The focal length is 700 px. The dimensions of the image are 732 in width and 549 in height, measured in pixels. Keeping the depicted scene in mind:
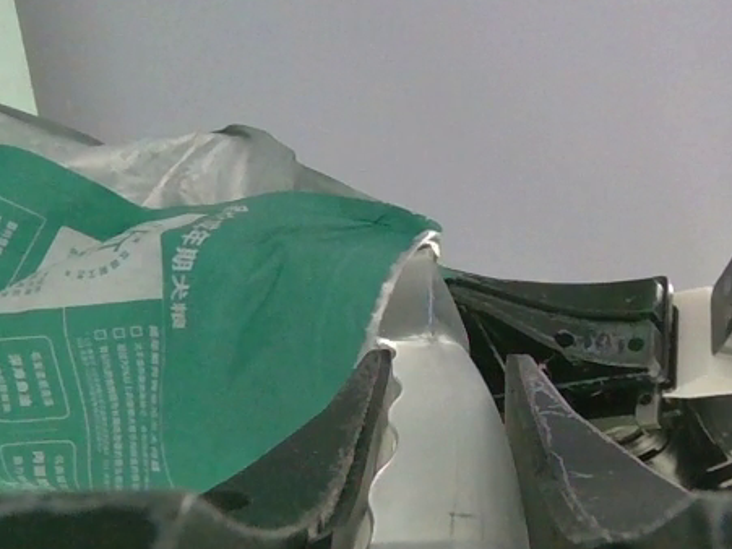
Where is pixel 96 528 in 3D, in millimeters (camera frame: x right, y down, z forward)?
(-13, 12, 35)

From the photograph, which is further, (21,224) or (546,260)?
(546,260)

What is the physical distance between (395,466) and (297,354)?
100mm

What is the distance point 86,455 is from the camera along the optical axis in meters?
0.249

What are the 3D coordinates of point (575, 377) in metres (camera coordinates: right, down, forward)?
(0.102, 0.050, 0.327)

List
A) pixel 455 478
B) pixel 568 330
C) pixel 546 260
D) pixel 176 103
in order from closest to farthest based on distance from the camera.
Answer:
pixel 455 478
pixel 568 330
pixel 176 103
pixel 546 260

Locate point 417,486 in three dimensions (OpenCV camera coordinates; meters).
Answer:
(0.008, 0.033, 0.107)

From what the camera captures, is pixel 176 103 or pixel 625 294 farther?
pixel 176 103

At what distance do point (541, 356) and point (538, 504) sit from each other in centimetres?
25.0

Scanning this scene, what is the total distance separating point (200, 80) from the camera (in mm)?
740

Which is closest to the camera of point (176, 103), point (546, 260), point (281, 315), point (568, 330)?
point (281, 315)

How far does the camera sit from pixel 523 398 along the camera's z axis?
0.111m

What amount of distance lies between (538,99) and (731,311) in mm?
491

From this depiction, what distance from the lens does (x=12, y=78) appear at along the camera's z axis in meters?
0.632

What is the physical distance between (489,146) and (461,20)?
0.136m

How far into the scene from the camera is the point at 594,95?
738mm

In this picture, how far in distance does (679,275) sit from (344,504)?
33.16 inches

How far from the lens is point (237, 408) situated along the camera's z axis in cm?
22.2

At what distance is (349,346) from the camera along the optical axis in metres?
0.193

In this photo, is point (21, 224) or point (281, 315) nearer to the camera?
point (281, 315)

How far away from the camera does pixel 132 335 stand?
241mm

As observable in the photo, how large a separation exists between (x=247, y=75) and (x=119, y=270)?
53.2 cm

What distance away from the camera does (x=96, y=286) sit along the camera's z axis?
248 millimetres
